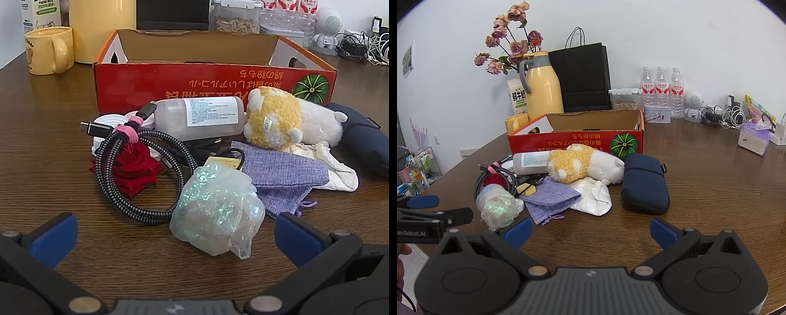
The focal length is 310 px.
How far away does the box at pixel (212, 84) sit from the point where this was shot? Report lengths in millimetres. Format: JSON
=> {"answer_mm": 378}
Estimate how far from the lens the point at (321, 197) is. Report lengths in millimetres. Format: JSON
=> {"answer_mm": 277}
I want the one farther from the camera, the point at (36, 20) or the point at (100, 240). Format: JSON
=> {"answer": "point at (36, 20)"}
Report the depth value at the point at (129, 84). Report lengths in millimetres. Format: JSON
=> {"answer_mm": 364}
